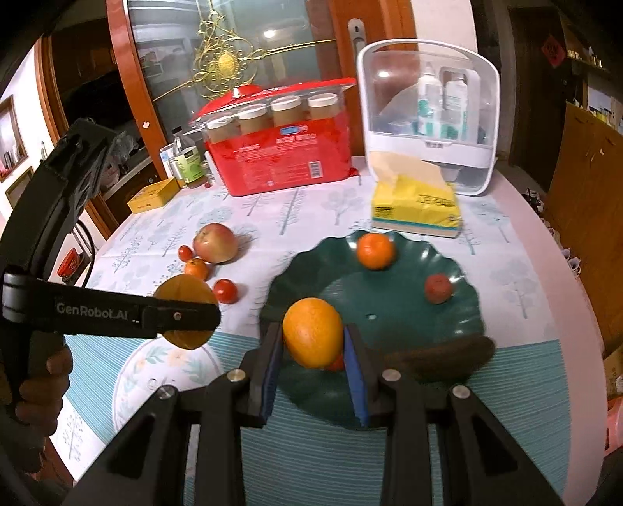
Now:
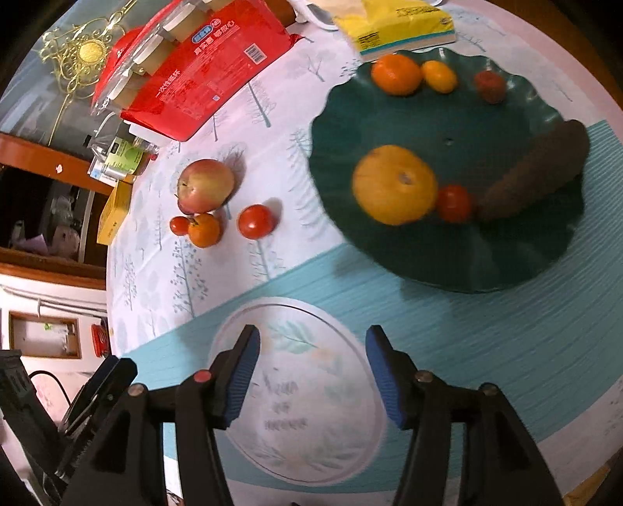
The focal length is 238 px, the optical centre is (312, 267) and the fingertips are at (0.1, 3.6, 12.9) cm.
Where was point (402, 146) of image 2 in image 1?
[334, 305]
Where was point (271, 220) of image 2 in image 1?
[234, 297]
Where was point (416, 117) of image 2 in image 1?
[365, 288]
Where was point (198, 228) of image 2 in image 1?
[192, 267]
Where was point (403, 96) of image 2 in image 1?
[369, 269]
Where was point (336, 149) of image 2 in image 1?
[297, 281]
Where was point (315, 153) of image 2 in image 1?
[283, 276]
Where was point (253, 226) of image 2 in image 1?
[221, 293]
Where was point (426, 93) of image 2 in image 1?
[387, 274]
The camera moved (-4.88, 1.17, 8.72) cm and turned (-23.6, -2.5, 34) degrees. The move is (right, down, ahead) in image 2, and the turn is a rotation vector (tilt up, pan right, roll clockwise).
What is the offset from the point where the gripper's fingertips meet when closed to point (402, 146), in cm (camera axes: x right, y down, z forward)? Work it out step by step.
Match in image 1: (334, 305)
Lens distortion: too large to triangulate
Estimated depth ≈ 17.1 cm
Right of the camera ≈ 7.5 cm
Down from the camera ≈ -10.2 cm
Offset = (right, down, depth) − fingertips = (7.5, -10.2, 17.1) − (0.1, 3.6, 12.9) = (7.4, -13.8, 4.2) cm
If I closed now, would that point be between the fingertips? no
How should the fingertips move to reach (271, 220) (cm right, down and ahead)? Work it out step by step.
Match in image 1: (234, 297)
Lens distortion: too large to triangulate
Estimated depth ≈ 21.4 cm
Right of the camera = (x − centre x) × depth / focal length = (271 − 312) × 21.4 / 238 = -3.7 cm
Down from the camera = (y − centre y) × depth / focal length = (220 − 267) × 21.4 / 238 = -4.2 cm
Offset = (right, down, depth) − fingertips = (-3.7, -4.2, 21.4) − (0.1, 3.6, 12.9) = (-3.8, -7.8, 8.5) cm
If I closed now, would that point be between the fingertips? no
